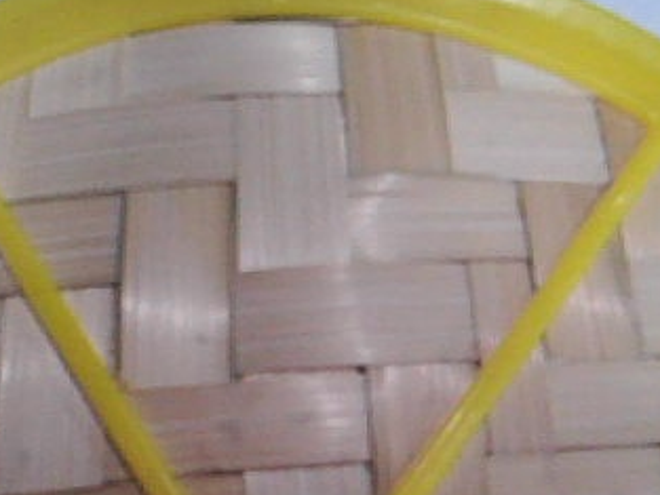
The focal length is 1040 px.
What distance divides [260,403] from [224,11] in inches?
2.39

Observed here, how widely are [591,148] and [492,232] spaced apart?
0.021 metres

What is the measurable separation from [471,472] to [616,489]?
2.0 cm

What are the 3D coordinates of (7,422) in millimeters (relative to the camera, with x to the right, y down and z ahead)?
(-43, 23, 136)

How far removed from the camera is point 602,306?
0.493ft

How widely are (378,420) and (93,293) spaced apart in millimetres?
43

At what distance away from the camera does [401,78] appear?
0.521 ft

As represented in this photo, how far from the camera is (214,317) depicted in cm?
14.1

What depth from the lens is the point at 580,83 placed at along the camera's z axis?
0.534 feet

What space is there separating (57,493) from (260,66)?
69 millimetres

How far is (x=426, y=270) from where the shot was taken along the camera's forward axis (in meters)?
0.147

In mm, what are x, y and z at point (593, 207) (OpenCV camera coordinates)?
(38, -6, 155)

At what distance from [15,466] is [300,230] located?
0.050 meters

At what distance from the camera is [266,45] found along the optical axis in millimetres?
158

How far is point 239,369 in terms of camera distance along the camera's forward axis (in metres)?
0.139

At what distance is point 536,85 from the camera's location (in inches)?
6.37

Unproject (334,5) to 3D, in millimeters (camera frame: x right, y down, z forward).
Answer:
(0, -36, 161)

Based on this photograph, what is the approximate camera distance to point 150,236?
0.145m
